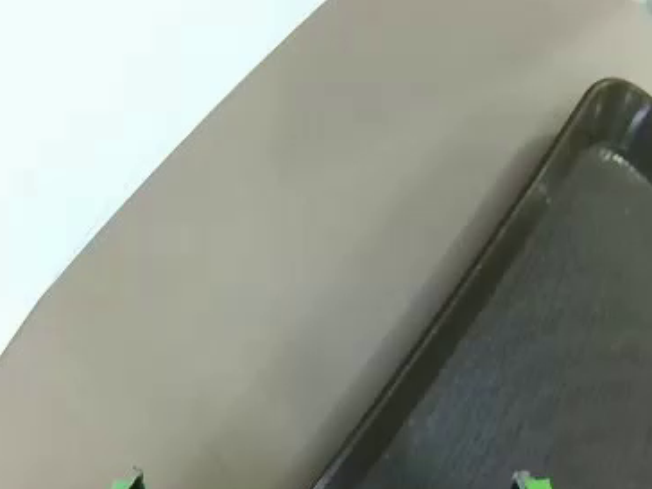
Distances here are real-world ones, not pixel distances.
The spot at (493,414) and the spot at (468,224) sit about 8.1 cm from each other.
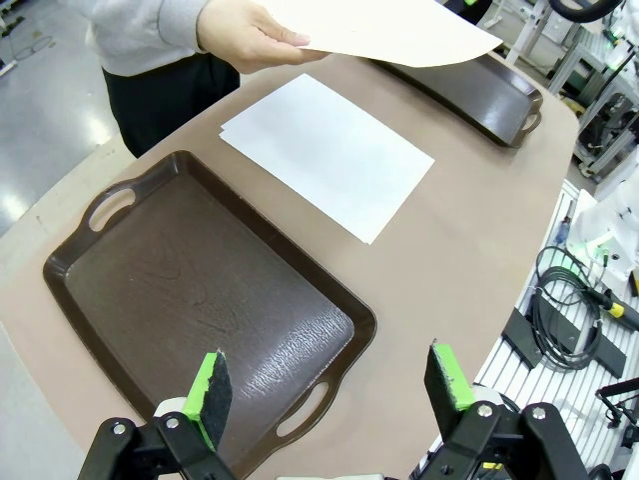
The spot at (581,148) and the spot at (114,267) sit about 244.6 cm from each other.
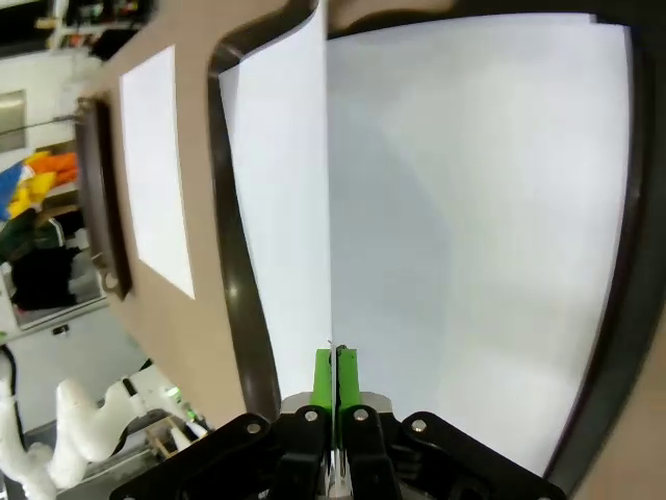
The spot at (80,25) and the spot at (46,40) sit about 100.1 cm from each other.
